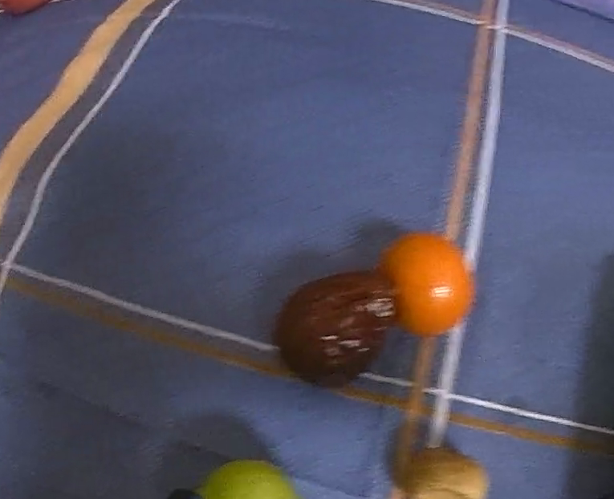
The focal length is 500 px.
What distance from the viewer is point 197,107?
23.7 centimetres

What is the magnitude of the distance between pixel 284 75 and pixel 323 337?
0.501 feet

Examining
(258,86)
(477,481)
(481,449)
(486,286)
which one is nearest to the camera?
(477,481)

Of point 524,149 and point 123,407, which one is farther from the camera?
point 524,149

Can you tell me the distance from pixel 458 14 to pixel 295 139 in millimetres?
143

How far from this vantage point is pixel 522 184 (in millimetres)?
204

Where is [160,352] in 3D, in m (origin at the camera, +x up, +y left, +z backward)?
(-0.036, 0.056, -0.177)

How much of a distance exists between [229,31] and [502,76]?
0.15m

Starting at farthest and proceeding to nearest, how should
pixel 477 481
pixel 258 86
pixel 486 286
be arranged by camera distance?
pixel 258 86 → pixel 486 286 → pixel 477 481

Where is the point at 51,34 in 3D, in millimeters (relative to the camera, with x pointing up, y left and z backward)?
(161, 185, -296)

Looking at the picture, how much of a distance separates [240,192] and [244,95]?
6.0 cm

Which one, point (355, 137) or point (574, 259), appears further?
point (355, 137)

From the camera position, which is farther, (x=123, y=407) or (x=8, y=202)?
(x=8, y=202)

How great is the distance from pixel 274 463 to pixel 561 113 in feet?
0.71

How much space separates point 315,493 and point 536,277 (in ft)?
0.39

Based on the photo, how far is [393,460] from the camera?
15.3cm

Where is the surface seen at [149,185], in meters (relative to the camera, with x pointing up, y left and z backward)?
(0.031, 0.071, -0.215)

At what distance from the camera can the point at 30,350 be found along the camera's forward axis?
0.18 meters

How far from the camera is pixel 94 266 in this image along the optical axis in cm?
19.7

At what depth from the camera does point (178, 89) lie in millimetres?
245

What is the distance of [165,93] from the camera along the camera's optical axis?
0.802 ft

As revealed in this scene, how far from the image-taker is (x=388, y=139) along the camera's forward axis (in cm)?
21.8

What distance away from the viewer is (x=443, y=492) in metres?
0.13
